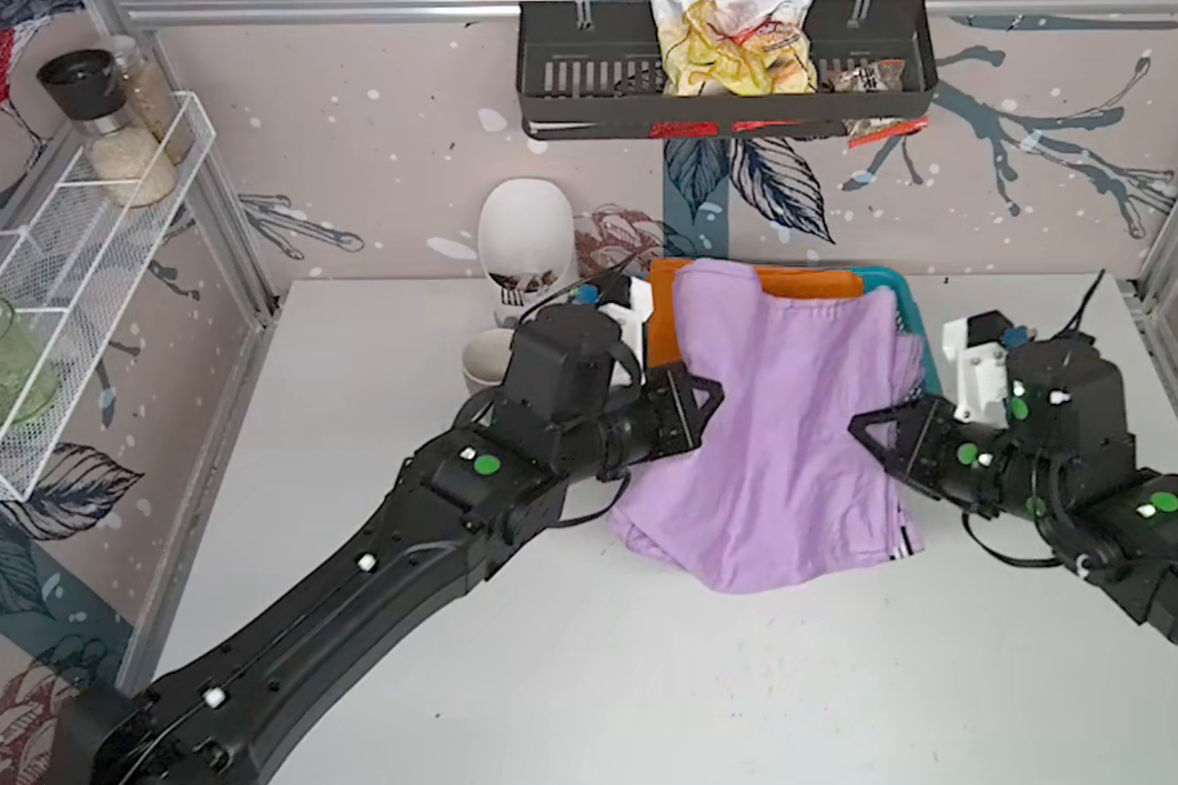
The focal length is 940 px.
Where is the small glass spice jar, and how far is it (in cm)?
(152, 99), 87.0 cm
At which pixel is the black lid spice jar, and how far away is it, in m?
(90, 87), 0.798 m
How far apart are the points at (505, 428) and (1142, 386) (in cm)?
88.0
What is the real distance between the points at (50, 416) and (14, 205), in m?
0.226
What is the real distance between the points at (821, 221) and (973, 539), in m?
0.639
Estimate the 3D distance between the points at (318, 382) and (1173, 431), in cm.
103.7
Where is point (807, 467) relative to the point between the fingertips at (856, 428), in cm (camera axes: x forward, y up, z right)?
1.7, -3.4, -3.8
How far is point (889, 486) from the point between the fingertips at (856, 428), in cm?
6.2
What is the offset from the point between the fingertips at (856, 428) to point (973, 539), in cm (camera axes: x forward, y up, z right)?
-11.2, -7.2, 6.0
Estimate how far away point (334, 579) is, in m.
0.497
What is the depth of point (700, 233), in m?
1.226
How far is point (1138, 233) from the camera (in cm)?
124.2
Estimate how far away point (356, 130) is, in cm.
110.5
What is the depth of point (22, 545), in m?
0.843
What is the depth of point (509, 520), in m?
0.556
